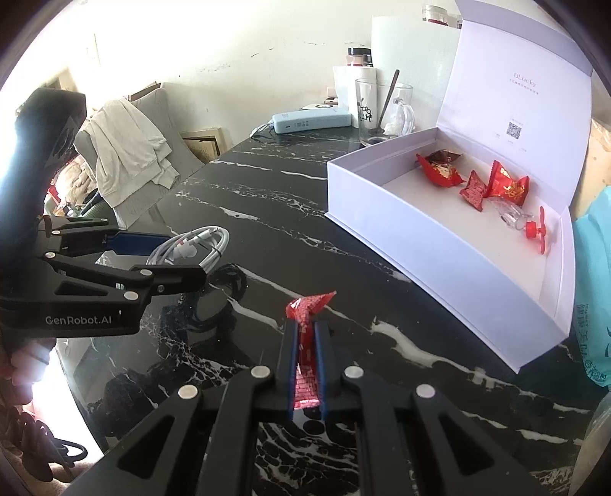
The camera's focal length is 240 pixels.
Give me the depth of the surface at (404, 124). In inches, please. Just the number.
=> 9.8
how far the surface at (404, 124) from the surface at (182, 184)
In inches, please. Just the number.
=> 13.1
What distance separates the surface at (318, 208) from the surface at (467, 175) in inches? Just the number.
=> 9.1
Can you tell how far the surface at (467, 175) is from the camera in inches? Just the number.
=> 10.3
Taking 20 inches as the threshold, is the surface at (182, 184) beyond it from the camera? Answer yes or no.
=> No.
